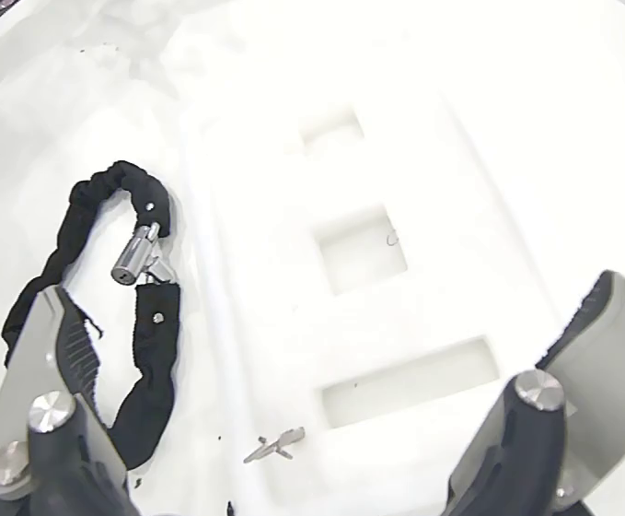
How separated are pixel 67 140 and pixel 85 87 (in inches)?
2.53

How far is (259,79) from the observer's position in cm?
38.6

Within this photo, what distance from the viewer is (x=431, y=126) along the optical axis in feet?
0.925

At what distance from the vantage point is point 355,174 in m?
0.289

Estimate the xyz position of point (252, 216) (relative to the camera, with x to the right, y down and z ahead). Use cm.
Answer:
(-4.4, -2.8, 29.8)

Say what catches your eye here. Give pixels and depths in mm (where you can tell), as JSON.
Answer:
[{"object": "chain lock", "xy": [144, 346]}, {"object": "key", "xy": [277, 445], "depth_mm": 279}]

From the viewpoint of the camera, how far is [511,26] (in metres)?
0.325

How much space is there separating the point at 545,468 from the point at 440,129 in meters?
0.243

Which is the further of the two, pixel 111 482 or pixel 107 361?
pixel 107 361

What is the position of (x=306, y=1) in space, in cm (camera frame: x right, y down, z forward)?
(-0.8, -23.6, 40.0)

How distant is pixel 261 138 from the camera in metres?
0.312

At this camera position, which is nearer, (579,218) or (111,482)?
(111,482)

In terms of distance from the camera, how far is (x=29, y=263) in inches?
15.70

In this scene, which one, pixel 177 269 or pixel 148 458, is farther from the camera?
pixel 177 269

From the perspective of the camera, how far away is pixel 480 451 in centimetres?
7.6

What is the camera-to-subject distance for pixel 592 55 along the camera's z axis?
29.7 centimetres

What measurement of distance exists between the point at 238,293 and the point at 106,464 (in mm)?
249

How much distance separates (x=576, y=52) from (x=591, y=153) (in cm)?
8.2
